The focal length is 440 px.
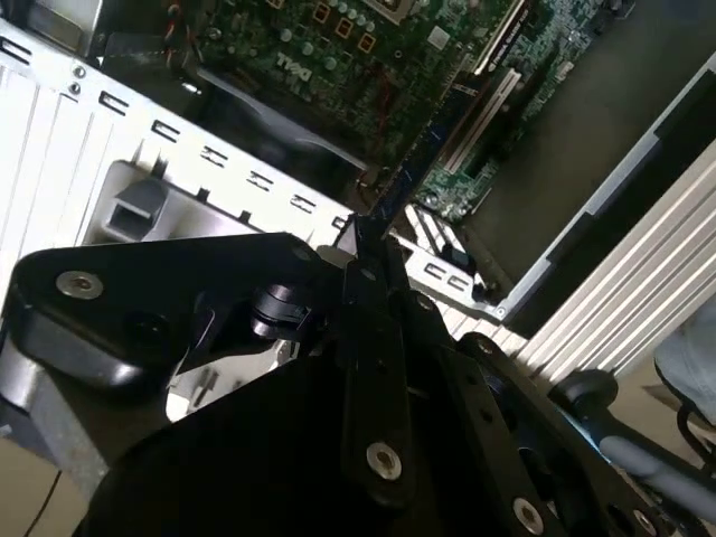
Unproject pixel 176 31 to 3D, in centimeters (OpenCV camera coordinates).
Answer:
(-10.6, -13.9, 25.8)

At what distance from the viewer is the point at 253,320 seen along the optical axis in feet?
0.343

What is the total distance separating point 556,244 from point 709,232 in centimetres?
29.9

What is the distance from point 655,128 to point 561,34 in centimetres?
15.6

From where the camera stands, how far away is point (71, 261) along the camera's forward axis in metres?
0.073

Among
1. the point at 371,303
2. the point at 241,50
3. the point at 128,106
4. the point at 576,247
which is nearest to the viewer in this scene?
the point at 371,303

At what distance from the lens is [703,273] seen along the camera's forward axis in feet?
1.458

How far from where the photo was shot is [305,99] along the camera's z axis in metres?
0.333

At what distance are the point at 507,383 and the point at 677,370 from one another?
751 mm

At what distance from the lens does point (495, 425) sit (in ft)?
0.259

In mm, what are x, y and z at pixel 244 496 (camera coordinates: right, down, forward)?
(-15, 30, 58)

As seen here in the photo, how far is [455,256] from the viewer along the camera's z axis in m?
0.260

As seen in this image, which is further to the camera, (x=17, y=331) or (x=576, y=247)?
(x=576, y=247)

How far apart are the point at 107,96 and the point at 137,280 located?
142mm

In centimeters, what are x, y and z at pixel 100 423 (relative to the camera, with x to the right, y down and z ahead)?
(-3.6, 2.2, 6.2)

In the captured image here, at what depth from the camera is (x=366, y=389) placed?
75 mm

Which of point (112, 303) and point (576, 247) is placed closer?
point (112, 303)

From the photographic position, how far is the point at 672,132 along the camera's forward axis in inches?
8.06

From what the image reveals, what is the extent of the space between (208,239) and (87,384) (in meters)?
0.041

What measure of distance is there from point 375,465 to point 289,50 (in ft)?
1.048

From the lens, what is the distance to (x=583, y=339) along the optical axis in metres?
0.474

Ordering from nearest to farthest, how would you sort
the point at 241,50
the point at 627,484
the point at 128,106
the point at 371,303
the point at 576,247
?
the point at 627,484, the point at 371,303, the point at 128,106, the point at 576,247, the point at 241,50

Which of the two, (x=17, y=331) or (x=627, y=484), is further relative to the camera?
(x=627, y=484)
